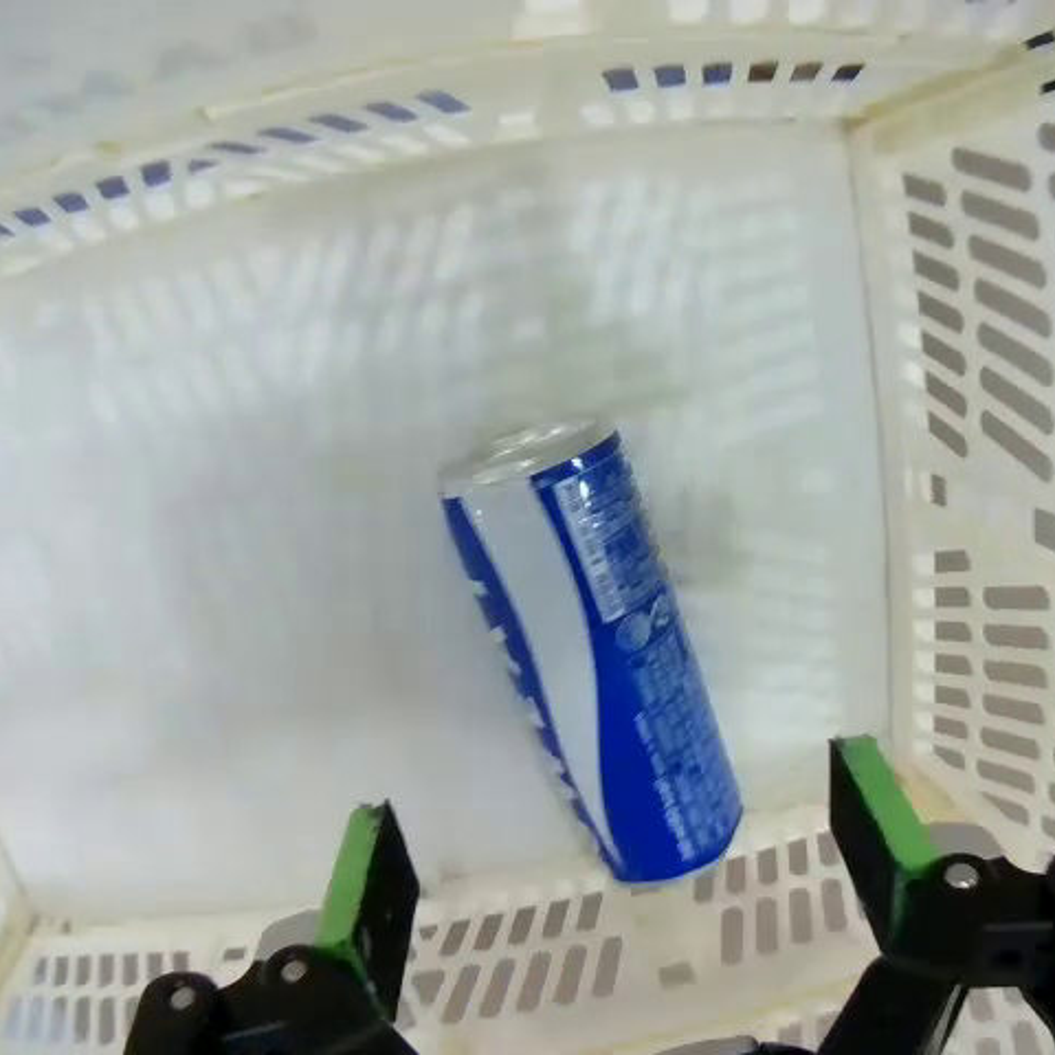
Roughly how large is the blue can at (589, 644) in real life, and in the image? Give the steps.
Physical size ≈ 14.3 cm
Edges: (517, 434), (670, 877)
Size in pixels = √((670 − 517)² + (877 − 434)²) = 469 px
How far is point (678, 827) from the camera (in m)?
0.231
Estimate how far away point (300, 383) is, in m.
0.215
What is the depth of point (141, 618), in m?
0.228
